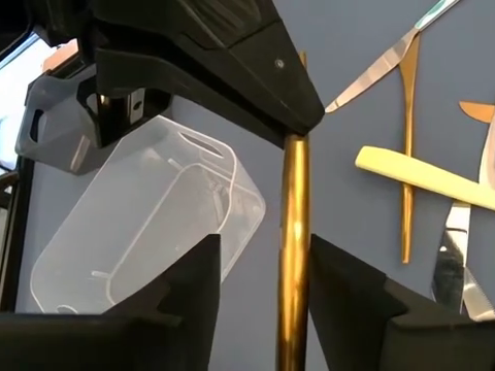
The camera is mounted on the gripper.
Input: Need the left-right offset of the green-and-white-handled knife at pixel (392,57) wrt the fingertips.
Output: 14.2 centimetres to the right
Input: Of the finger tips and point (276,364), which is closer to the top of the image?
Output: the finger tips
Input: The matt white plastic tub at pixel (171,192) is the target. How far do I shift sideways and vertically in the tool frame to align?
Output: 7.5 centimetres to the left, 7.6 centimetres down
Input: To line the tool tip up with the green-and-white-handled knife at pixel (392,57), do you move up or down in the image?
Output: up
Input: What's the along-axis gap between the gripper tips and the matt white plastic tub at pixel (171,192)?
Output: ~25.3 centimetres
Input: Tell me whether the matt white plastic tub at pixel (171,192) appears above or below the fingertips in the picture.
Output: above
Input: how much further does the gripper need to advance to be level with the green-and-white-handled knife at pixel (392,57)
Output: ~23.7 centimetres
